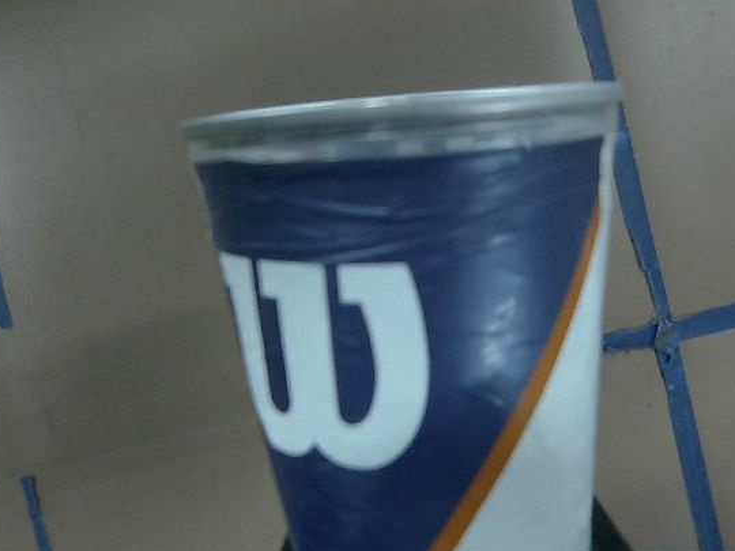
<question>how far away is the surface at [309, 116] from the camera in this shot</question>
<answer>about 92 mm</answer>
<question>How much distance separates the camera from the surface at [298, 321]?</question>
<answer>about 99 mm</answer>
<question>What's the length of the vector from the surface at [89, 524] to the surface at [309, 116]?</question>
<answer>about 197 mm</answer>
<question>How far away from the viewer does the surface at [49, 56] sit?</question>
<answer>about 232 mm</answer>
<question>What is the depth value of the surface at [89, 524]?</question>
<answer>about 226 mm</answer>
